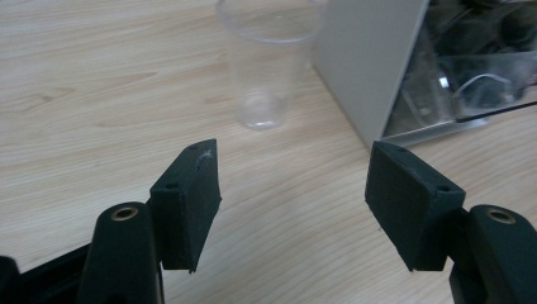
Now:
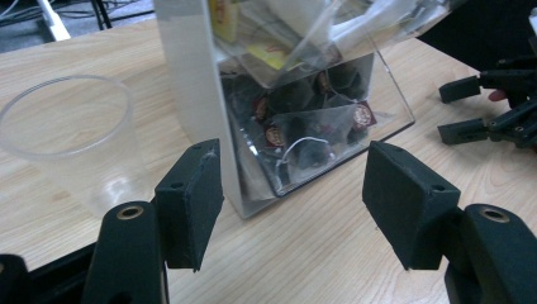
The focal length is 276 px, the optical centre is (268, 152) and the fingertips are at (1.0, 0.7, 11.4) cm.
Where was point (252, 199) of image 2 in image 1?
[399, 133]
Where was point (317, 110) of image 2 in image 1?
[490, 55]
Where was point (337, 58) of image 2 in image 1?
out of view
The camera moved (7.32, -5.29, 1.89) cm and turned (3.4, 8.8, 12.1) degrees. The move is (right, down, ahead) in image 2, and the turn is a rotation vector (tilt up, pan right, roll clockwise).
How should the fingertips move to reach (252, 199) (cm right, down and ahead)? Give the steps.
In image 1: (399, 133)
Lens distortion: small
Corrected for the turn = (399, 133) rotated by (-3.4, -8.8, -12.1) degrees = (345, 129)
Disparity in x = 345 - 252 = 93 px
Pixels from centre = 345 - 268 = 77 px
Depth = (focal length · move right - pixels from centre · move ahead) / disparity = (276 · 7.32 - 77 · 1.89) / 93 = (2020.32 - 145.53) / 93 = 1874.79 / 93 = 20.2 cm
Right of the camera = (x - centre x) · depth / focal length = (252 - 268) · 20.2 / 276 = -1.2 cm
Down from the camera = (y - centre y) · depth / focal length = (199 - 152) · 20.2 / 276 = 3.4 cm
From the fingertips = (right, down, depth) - fingertips = (-1.2, 3.4, 20.2) - (1.0, 0.7, 11.4) = (-2.2, 2.7, 8.8) cm
Between the fingers? no
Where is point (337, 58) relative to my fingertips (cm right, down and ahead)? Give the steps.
In image 1: out of view, so can't triangulate
Estimated depth ≈ 13.6 cm
Right of the camera = (x - centre x) · depth / focal length = (337 - 268) · 13.6 / 276 = 3.4 cm
Down from the camera = (y - centre y) · depth / focal length = (58 - 152) · 13.6 / 276 = -4.6 cm
From the fingertips = (right, down, depth) - fingertips = (3.4, -4.6, 13.6) - (1.0, 0.7, 11.4) = (2.4, -5.3, 2.2) cm
Between the fingers? no
